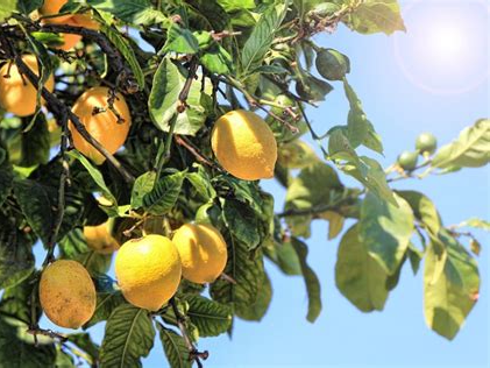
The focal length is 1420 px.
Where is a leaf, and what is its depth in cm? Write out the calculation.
Pixel: (449, 287)
Edges: (447, 338), (452, 236)
Apparent size = sqrt((452 - 447)^2 + (338 - 236)^2) = 102 px
Physical size: about 12.4 cm
Distance from the camera = focal length * physical size / apparent size = 1420 * 12.4 / 102 = 172.6 cm
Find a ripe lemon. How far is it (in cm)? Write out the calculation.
Pixel: (100, 122)
Edges: (98, 163), (103, 87)
Apparent size = sqrt((103 - 98)^2 + (163 - 87)^2) = 76 px
Physical size: about 7.0 cm
Distance from the camera = focal length * physical size / apparent size = 1420 * 7.0 / 76 = 130.8 cm
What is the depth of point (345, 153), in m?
1.278
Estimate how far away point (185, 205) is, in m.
1.553
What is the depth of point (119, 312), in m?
1.347
